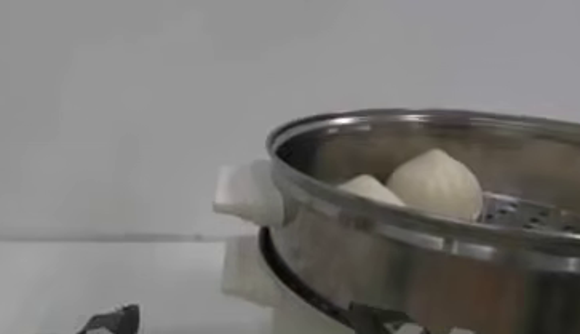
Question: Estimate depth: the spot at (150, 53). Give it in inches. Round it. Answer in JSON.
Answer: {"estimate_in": 25}

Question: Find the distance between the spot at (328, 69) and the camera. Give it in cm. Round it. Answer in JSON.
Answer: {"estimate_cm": 67}

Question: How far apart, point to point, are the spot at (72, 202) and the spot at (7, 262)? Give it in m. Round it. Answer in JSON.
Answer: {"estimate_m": 0.11}

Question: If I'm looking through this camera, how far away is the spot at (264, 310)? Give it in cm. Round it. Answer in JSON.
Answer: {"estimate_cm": 56}

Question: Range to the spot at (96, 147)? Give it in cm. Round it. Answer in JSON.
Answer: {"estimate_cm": 66}

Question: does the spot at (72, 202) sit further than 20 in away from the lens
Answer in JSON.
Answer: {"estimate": true}

